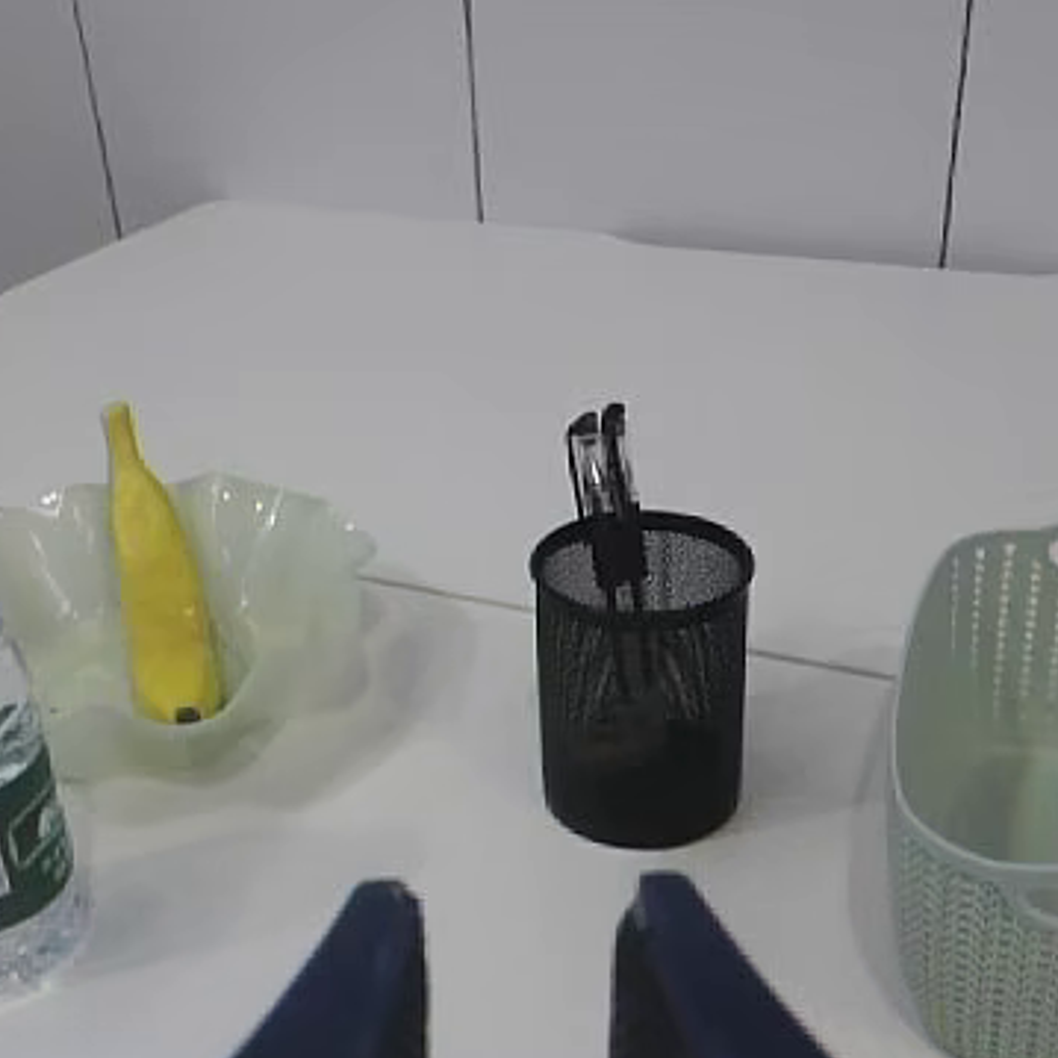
Input: To centre the banana at pixel x=163, y=605 in the photo, should the banana at pixel x=163, y=605 be slid left or right, as seen from the camera?
Output: right
Input: Compared with the right side of the image, does the left side show more or less of the banana at pixel x=163, y=605?
Output: more
